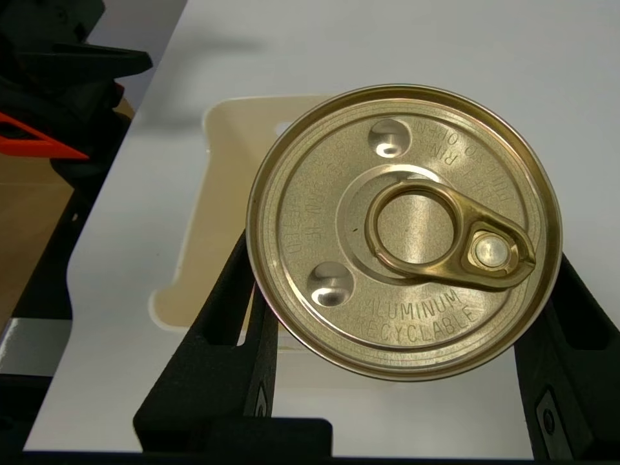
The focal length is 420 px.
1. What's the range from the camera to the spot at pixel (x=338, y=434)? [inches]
9.7 inches
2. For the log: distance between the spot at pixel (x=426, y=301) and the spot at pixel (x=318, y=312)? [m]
0.023 metres
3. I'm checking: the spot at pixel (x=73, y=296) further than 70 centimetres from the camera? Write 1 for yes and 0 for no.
0
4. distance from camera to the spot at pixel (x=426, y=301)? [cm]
8.6 centimetres
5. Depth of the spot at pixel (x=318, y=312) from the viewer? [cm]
8.8 centimetres
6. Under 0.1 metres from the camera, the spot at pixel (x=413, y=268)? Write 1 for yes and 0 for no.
1
